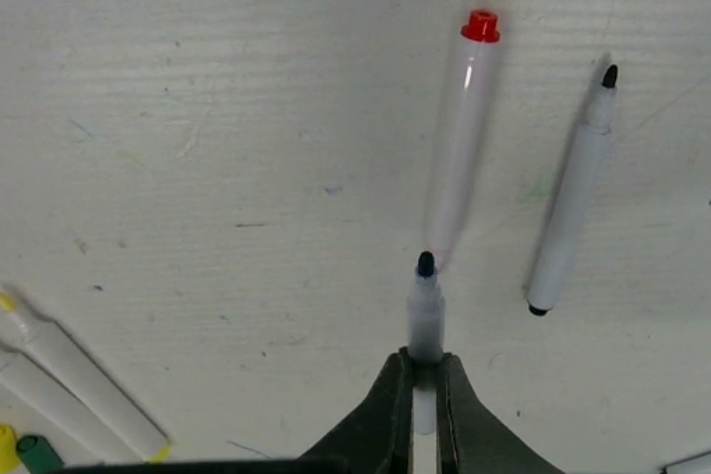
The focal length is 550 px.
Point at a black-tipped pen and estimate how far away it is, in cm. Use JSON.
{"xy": [572, 197], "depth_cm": 16.6}
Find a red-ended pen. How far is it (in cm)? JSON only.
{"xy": [460, 127], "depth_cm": 15.2}
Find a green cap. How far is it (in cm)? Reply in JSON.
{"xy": [35, 453], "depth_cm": 27.0}
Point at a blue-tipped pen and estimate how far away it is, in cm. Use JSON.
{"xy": [424, 301], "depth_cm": 11.8}
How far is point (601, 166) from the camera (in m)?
0.159
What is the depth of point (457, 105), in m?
0.148
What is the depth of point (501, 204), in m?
0.172
